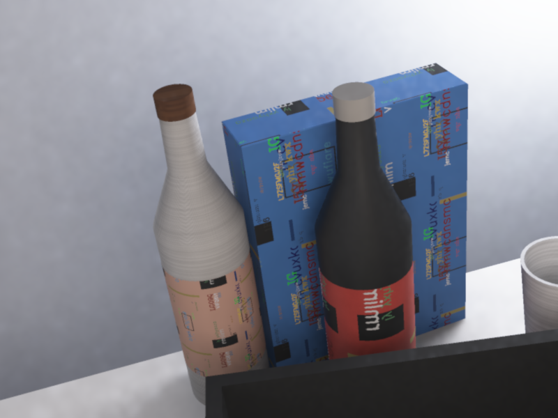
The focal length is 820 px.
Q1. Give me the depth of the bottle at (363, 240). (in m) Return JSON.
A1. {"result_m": 0.612}

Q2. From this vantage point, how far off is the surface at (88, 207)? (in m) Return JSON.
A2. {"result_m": 1.038}

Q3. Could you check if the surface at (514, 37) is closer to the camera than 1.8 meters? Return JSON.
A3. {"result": true}

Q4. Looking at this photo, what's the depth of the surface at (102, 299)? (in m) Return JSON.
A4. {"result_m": 1.115}

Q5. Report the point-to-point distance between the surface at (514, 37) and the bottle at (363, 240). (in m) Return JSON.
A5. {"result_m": 0.585}

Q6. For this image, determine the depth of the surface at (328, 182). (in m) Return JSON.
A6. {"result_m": 0.672}

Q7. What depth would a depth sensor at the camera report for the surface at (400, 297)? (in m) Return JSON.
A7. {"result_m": 0.648}

